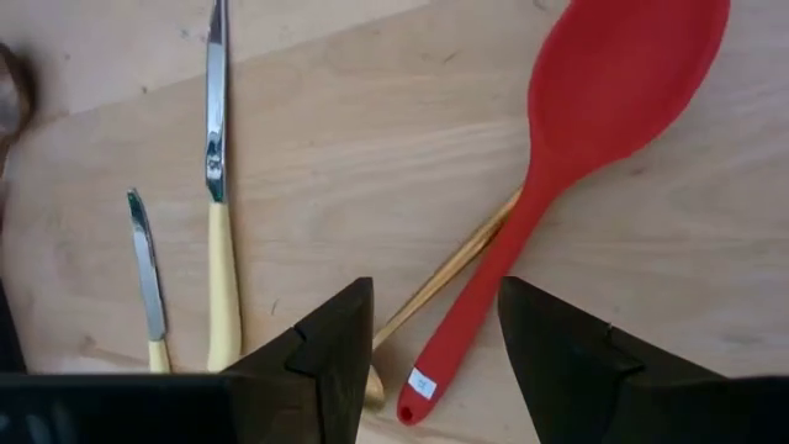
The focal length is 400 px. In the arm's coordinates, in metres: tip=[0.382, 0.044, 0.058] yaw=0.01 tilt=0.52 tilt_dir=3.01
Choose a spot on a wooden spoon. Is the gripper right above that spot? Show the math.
Wooden spoon: pixel (448, 274)
Going straight down, the gripper lands at: (494, 238)
Offset right in the picture ≈ -0.020 m
Offset up in the picture ≈ -0.021 m
Picture right, in the arm's axes = (cos(yaw), sin(yaw)) = (cos(0.01), sin(0.01)) = (1.000, 0.010)
Picture up, in the arm's axes = (-sin(yaw), cos(yaw)) = (-0.010, 1.000)
Move = offset right · picture right + offset up · picture up = -0.020 · (1.000, 0.010) + (-0.021) · (-0.010, 1.000) = (-0.020, -0.021) m
Goal = tip + move = (0.382, 0.044) + (-0.020, -0.021) = (0.362, 0.023) m
Distance to move = √((-0.020)² + (-0.021)²) = 0.029 m
Lined up (within 0.02 m)? 0.029 ≥ 0.02, so no
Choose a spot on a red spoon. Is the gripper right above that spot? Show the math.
Red spoon: pixel (580, 149)
Going straight down, the gripper lands at: (494, 238)
Offset right in the picture ≈ 0.026 m
Offset up in the picture ≈ 0.036 m
Picture right, in the arm's axes = (cos(yaw), sin(yaw)) = (cos(0.01), sin(0.01)) = (1.000, 0.010)
Picture up, in the arm's axes = (-sin(yaw), cos(yaw)) = (-0.010, 1.000)
Move = offset right · picture right + offset up · picture up = 0.026 · (1.000, 0.010) + 0.036 · (-0.010, 1.000) = (0.026, 0.036) m
Goal = tip + move = (0.382, 0.044) + (0.026, 0.036) = (0.408, 0.080) m
Distance to move = √(0.026² + 0.036²) = 0.044 m
Lined up (within 0.02 m)? 0.044 ≥ 0.02, so no
